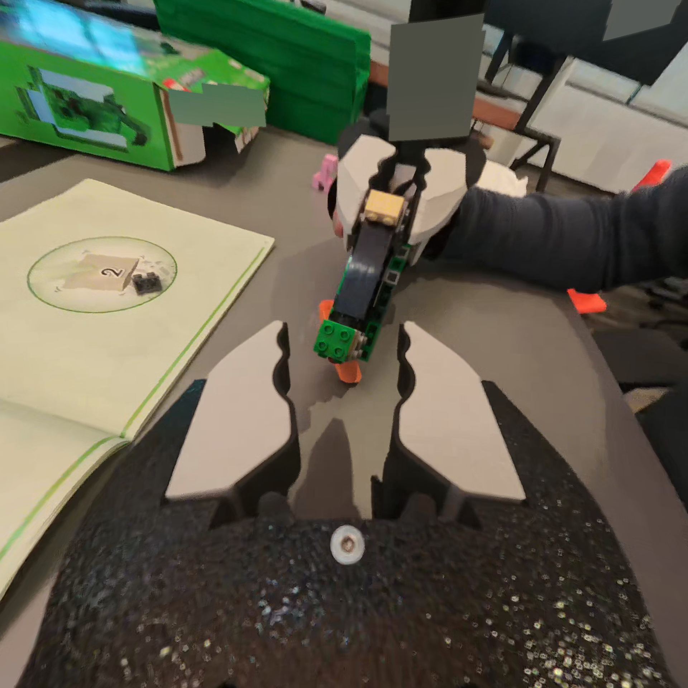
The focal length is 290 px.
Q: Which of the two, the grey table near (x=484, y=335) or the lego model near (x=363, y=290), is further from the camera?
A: grey table
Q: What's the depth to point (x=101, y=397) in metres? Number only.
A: 0.153
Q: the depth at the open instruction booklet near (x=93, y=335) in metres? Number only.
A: 0.173
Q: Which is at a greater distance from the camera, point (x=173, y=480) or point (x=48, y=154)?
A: point (x=48, y=154)
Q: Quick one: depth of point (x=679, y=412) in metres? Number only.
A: 0.236
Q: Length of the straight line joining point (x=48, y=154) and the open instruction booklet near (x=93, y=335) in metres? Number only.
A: 0.249
